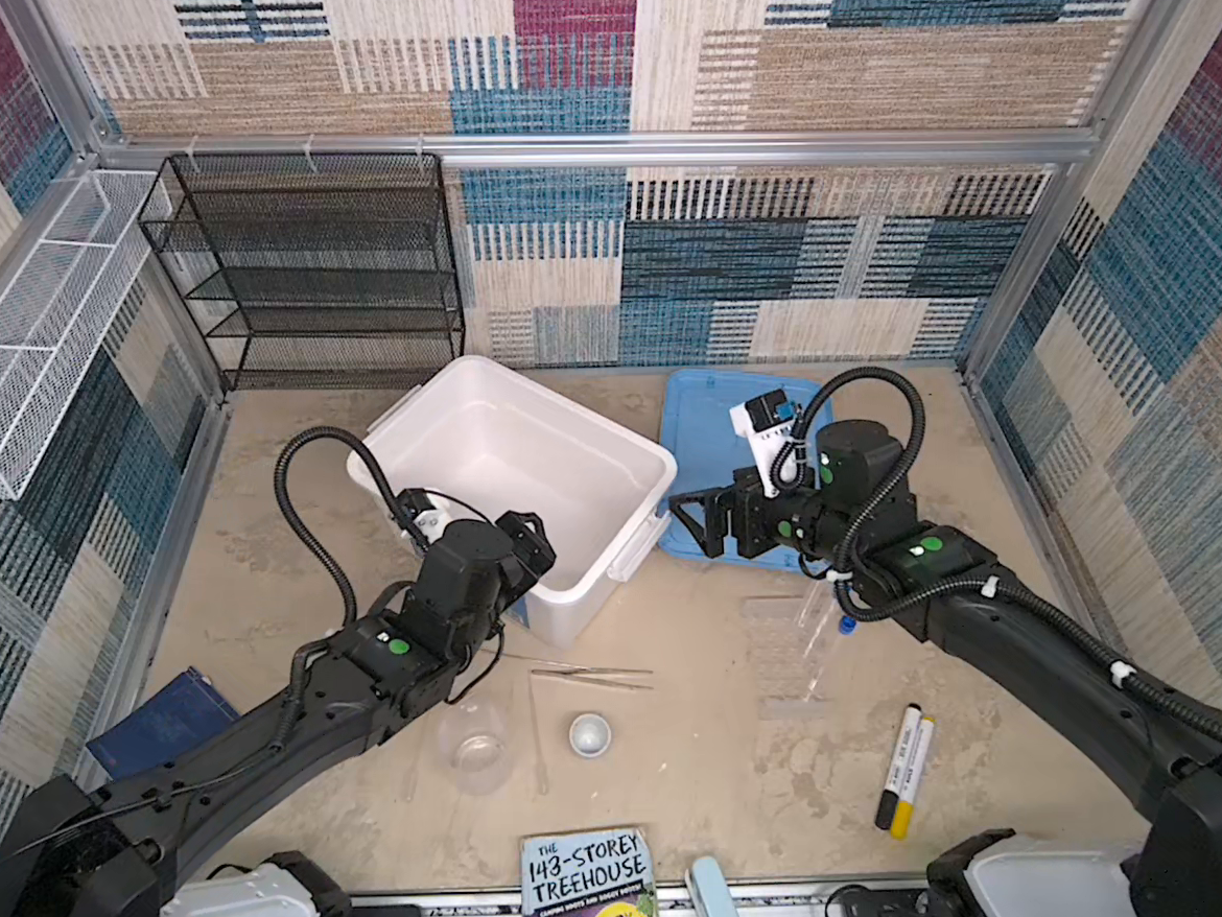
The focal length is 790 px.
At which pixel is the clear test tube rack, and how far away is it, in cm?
(794, 674), 90.9 cm
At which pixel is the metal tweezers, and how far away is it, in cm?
(598, 675), 91.8 cm
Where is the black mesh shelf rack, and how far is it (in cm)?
(267, 252), 110.6 cm
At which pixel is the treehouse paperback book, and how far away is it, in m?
(586, 882), 0.758 m
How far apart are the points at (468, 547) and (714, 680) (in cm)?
42.5
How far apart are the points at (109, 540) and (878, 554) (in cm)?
88.8
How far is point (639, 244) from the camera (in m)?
1.116
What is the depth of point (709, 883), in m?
0.741
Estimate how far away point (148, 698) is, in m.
0.898
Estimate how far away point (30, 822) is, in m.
0.418
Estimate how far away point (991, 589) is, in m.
0.548
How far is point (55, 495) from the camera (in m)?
0.879
